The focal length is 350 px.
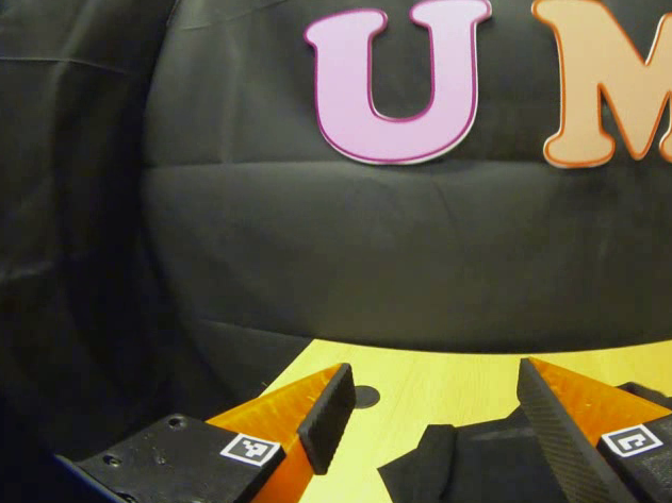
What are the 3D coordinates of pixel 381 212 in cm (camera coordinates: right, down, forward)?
(6.3, -6.1, 45.8)

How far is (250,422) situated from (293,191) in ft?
1.448

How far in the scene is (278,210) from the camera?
52.3cm

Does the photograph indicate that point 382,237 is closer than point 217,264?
Yes

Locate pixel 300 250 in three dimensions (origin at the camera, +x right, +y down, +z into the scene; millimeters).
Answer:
(-56, -1, 531)

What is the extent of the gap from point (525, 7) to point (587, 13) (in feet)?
0.303

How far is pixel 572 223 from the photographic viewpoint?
35.8 centimetres

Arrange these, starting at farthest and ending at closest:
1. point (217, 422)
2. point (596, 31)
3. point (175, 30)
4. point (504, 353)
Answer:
point (175, 30) > point (504, 353) > point (596, 31) > point (217, 422)

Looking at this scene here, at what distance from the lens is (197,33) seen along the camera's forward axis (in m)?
0.541

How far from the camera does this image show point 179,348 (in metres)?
0.727

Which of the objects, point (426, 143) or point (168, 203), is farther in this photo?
point (168, 203)

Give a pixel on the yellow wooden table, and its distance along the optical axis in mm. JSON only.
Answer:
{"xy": [441, 388], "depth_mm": 407}

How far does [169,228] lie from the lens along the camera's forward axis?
63.9 centimetres

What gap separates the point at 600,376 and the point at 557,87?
456 millimetres

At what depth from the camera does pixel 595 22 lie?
0.798 feet

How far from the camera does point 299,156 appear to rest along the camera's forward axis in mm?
490

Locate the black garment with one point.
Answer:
[484, 490]

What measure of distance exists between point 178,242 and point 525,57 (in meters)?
0.705

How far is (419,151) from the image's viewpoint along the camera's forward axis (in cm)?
41.6
